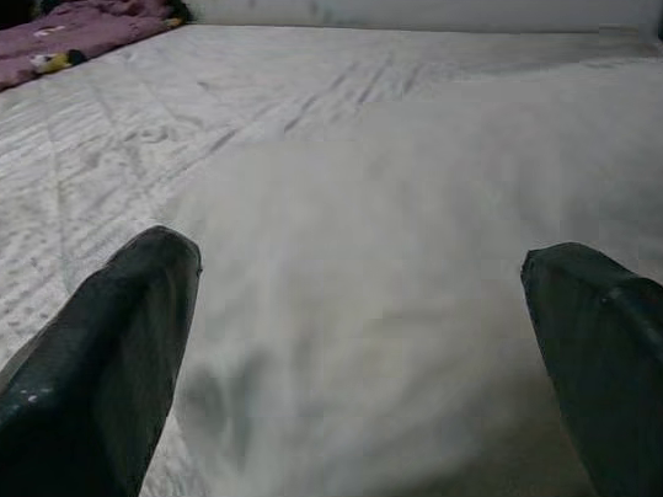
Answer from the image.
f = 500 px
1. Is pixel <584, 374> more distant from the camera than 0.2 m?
Nope.
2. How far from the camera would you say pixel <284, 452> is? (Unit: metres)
Roughly 0.187 m from the viewpoint.
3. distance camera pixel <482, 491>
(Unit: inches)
7.2 in or so.
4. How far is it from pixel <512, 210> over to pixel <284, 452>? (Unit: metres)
0.152 m
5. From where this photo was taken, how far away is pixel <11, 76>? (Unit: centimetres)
Somewhere near 101.5 cm.
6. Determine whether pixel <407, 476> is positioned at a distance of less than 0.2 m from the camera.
Yep.
